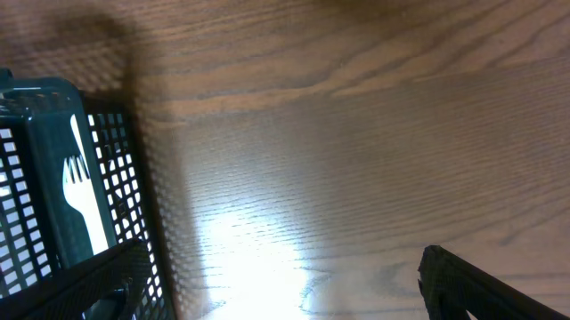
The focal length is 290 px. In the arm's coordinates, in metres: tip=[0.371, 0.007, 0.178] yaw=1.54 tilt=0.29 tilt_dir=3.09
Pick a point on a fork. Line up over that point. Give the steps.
Fork: at (77, 186)
Spot straight below the gripper: (282, 167)
Error right in the image: about -0.196 m
Error up in the image: about -0.018 m
Image right, in the arm's axes = (cos(yaw), sin(yaw)) = (cos(1.54), sin(1.54)) = (0.031, 1.000)
Image up, in the arm's axes = (-sin(yaw), cos(yaw)) = (-1.000, 0.031)
Move = error right * image right + error up * image up = -0.196 * (0.031, 1.000) + (-0.018) * (-1.000, 0.031) = (0.012, -0.197) m
New position = tip + move = (0.371, 0.007) + (0.012, -0.197) = (0.383, -0.190) m
Distance to move = sqrt(0.012^2 + (-0.197)^2) = 0.197 m
Lined up before moving (within 0.02 m)? 0.197 >= 0.02, so no
